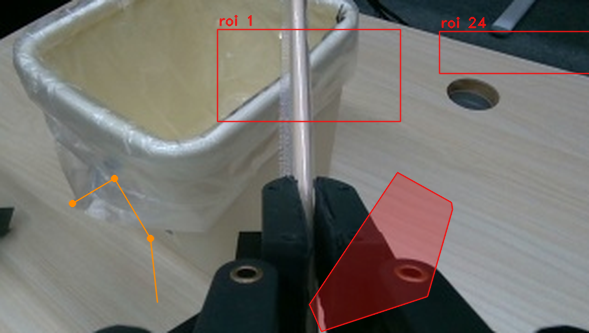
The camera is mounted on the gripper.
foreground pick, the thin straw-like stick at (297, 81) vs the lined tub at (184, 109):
the thin straw-like stick
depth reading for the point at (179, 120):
346 mm
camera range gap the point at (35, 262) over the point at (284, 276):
220 mm
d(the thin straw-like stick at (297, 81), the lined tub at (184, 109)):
242 mm
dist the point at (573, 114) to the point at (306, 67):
368 mm
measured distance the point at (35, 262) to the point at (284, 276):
302 mm
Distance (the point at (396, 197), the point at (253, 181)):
157 mm
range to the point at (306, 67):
133 mm
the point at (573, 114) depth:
394 mm
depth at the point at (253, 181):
218 mm
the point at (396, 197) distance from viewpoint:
333 mm
